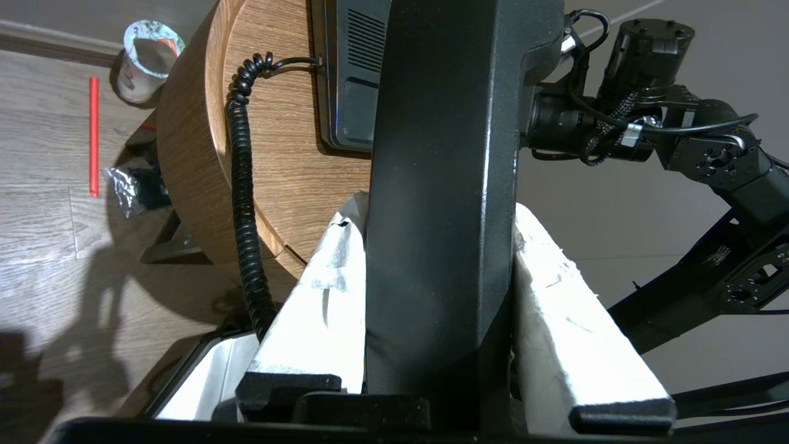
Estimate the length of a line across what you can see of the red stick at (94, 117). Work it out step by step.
Actual size ≈ 23.5 cm
Endpoints: (94, 76), (94, 195)
Apparent size = 195 − 76 = 119 px
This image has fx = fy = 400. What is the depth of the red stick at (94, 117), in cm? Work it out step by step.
Depth = focal length × actual size ÷ apparent size = 400 × 23.5 ÷ 119 = 79.0 cm
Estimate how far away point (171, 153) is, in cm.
37.2
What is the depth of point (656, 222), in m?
0.810
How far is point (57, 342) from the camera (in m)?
0.675
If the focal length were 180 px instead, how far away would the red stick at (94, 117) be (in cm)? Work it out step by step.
Depth = focal length × actual size ÷ apparent size = 180 × 23.5 ÷ 119 = 35.5 cm
